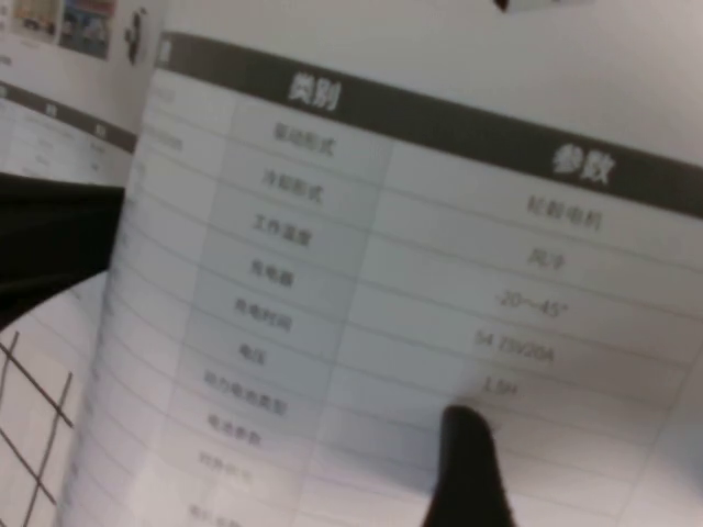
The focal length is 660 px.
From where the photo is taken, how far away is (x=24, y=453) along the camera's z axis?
325 mm

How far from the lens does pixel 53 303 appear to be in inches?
10.29

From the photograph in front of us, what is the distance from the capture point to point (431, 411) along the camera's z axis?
0.407 ft

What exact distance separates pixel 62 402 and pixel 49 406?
11 mm

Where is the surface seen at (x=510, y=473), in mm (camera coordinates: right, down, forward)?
(29, 36, 122)

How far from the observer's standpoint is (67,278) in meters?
0.23

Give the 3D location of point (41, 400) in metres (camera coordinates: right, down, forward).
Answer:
(-0.146, 0.058, 0.318)

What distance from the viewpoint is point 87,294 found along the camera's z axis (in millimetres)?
249

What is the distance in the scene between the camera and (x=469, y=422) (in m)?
0.11

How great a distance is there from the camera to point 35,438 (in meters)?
0.32

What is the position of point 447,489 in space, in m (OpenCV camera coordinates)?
(0.013, 0.028, 0.089)

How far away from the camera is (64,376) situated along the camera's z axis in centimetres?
30.4

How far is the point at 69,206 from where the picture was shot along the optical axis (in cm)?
21.4
